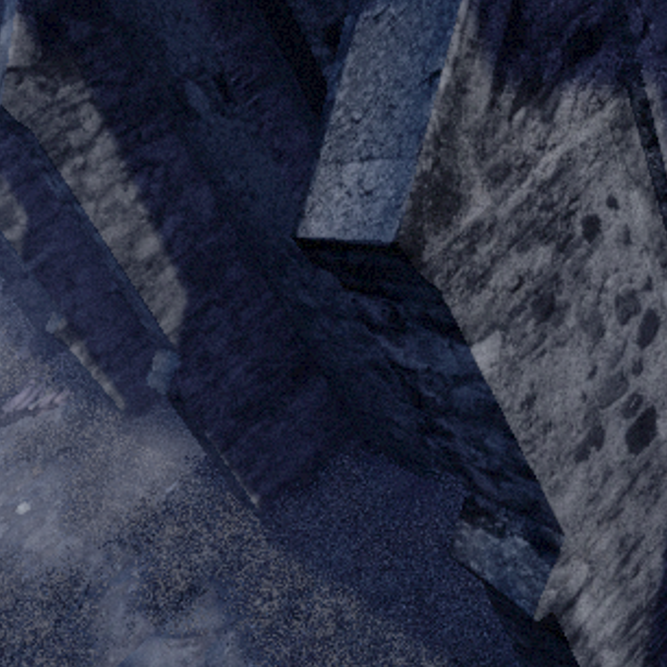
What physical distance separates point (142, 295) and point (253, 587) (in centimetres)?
299

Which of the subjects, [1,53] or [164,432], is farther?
[164,432]

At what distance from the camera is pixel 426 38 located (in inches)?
97.1

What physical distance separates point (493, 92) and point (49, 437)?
1136 cm

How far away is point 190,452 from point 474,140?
761cm

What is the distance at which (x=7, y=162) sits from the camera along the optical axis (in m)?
9.34

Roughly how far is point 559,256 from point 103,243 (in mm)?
4384

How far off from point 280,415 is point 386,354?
168 inches

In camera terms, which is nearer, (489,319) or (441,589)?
(489,319)

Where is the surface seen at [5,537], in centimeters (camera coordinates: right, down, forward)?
(-511, 319, 1028)

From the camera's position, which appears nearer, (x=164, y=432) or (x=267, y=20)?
(x=267, y=20)

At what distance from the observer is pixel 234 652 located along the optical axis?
6.41 metres

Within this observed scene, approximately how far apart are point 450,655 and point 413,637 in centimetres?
41

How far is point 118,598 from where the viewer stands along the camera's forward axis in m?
7.83

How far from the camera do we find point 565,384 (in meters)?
2.98

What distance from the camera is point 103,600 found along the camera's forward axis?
7.93m

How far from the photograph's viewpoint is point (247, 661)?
623 cm

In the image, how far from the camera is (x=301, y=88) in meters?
5.09

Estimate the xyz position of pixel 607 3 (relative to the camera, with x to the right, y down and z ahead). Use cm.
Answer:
(100, -121, 276)

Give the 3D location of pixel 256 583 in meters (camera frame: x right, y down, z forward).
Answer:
(-0.77, 2.46, 6.63)

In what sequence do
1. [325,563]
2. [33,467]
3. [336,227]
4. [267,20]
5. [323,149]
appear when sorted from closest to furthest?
[336,227]
[323,149]
[267,20]
[325,563]
[33,467]

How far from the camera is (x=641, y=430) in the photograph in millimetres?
3342

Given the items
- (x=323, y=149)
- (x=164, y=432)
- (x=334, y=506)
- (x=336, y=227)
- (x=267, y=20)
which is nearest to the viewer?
(x=336, y=227)
